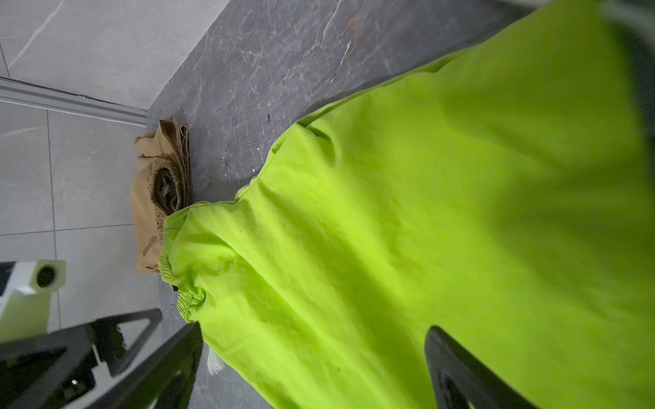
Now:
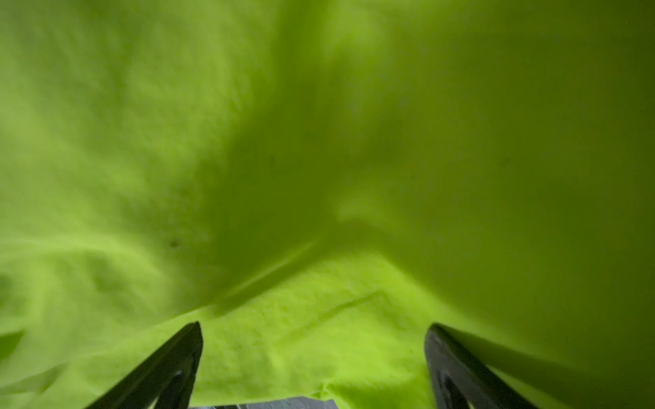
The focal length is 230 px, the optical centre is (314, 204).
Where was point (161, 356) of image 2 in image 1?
on the gripper
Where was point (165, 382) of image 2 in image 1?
on the gripper
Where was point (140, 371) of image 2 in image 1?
on the gripper
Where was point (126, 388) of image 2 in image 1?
on the gripper
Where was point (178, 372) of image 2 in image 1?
on the gripper
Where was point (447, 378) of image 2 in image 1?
on the gripper
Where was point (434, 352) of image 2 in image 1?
on the gripper
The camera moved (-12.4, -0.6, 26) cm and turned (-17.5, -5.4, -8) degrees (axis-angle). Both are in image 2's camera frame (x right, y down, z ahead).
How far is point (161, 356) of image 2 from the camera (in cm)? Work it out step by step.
Same point in image 1: it moves with the camera, so can't triangulate
Depth ≈ 7.4 cm
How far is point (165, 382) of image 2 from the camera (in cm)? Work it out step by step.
Same point in image 1: it moves with the camera, so can't triangulate
Depth ≈ 7.2 cm
